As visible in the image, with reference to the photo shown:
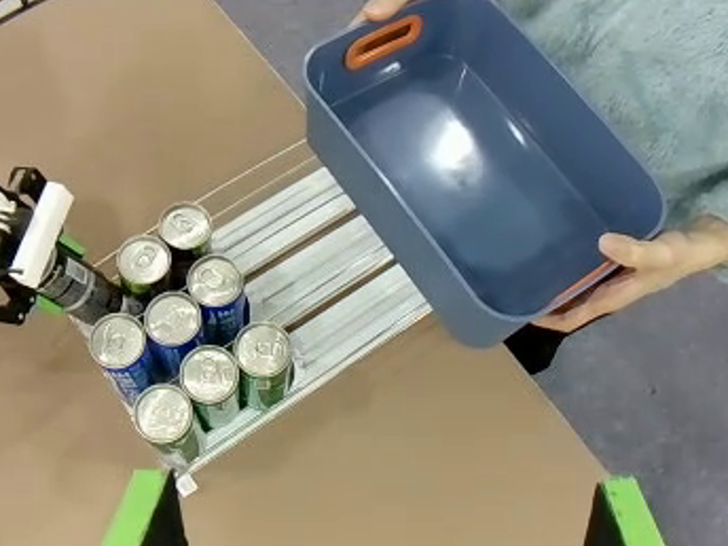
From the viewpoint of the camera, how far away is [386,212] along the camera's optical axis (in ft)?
2.01

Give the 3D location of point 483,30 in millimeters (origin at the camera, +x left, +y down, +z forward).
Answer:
(-110, -225, 678)

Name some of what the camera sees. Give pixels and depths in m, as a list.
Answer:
- bin [479, 176]: 0.686 m
- dispenser [307, 263]: 0.848 m
- tabletop [394, 496]: 0.759 m

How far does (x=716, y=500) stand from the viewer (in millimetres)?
1721

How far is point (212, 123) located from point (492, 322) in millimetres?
501

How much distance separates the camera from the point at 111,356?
0.64 m

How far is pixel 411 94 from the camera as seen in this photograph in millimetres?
715

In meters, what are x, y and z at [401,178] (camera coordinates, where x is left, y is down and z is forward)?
(-0.033, -0.084, 0.677)

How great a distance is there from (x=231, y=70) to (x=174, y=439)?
0.52 metres

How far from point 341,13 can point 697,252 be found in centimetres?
172.7

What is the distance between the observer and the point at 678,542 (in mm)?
1672

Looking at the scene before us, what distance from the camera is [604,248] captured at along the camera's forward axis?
1.821ft

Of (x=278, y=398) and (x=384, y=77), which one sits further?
(x=278, y=398)

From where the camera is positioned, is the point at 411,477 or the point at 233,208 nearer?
the point at 411,477

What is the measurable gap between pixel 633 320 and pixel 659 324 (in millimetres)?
74

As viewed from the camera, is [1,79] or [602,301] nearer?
[602,301]

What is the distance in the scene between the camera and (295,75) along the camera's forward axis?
2.03 m

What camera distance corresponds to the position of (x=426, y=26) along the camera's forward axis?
2.228ft
